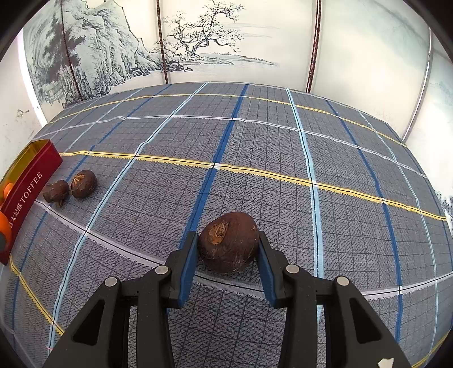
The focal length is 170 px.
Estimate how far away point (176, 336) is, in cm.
8.0
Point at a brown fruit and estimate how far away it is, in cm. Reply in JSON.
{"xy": [228, 241], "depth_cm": 9.8}
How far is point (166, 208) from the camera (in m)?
0.145
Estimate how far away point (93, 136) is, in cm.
24.2
